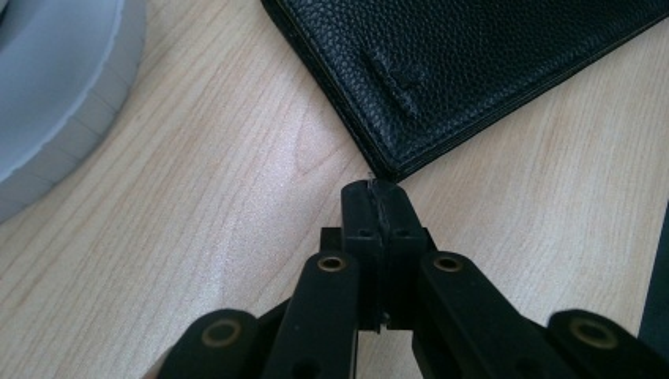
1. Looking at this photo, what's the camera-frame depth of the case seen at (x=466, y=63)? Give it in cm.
12.3cm.
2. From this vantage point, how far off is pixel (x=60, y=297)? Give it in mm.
103mm.
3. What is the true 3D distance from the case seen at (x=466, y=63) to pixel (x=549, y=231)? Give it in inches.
2.7in.
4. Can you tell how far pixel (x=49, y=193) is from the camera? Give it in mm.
109mm.
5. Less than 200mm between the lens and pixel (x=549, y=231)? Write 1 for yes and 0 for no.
1
